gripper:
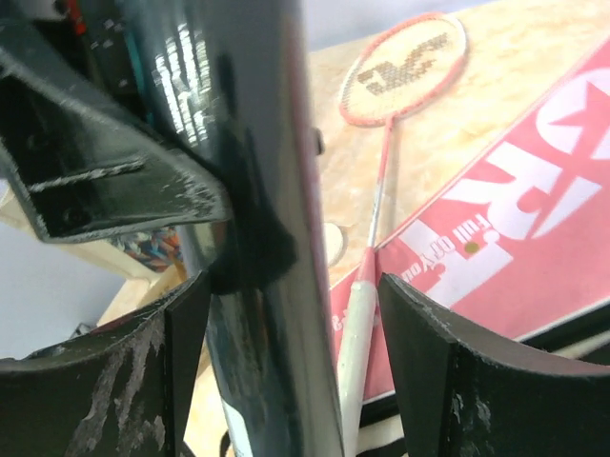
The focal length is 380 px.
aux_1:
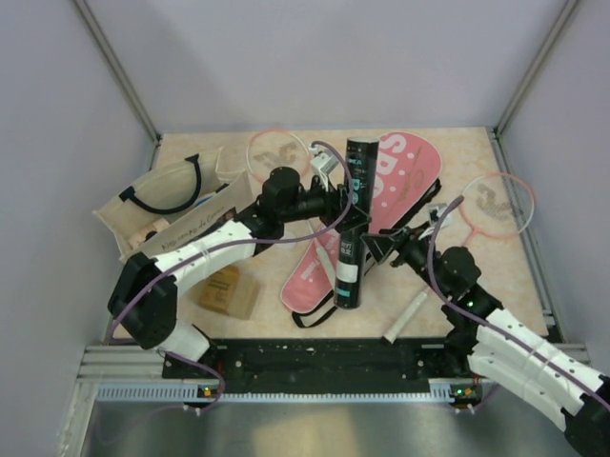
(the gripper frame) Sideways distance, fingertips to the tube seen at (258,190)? That's 1.3cm left.
